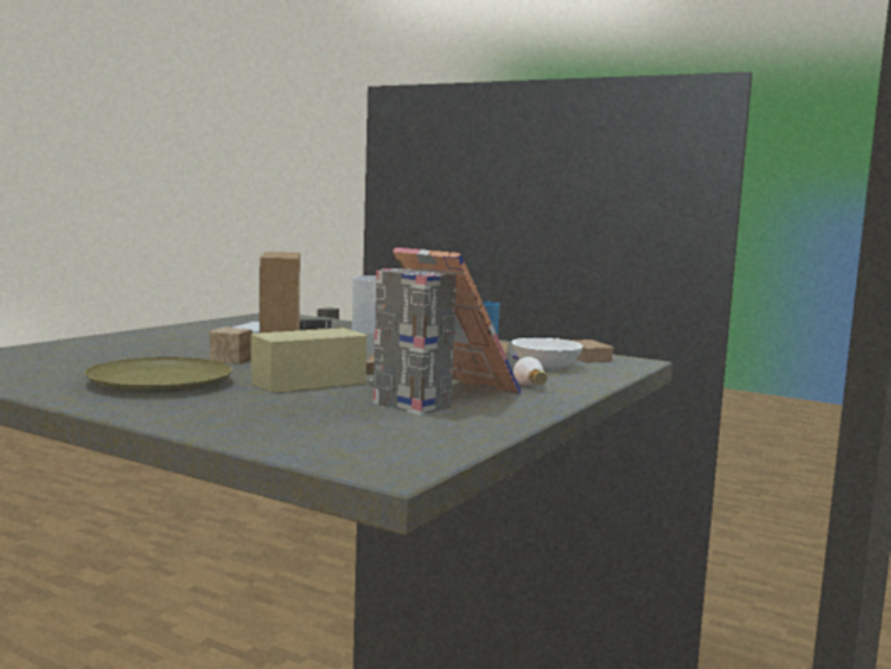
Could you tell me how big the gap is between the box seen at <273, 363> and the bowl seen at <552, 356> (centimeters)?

21.7

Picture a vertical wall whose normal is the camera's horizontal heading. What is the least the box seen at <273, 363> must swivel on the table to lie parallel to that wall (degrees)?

36

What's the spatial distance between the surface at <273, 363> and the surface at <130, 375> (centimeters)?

17.4

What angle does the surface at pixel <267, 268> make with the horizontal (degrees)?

90

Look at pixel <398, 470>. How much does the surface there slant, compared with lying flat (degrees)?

0

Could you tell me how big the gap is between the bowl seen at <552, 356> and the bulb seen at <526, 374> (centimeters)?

6.4

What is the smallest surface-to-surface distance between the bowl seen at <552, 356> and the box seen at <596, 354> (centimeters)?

2.9

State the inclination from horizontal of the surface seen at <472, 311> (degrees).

53

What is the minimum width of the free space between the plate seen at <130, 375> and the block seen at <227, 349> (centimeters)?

5.0

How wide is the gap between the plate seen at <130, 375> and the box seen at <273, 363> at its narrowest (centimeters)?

2.1

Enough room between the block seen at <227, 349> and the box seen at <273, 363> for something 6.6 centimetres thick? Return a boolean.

true

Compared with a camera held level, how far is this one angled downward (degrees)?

9

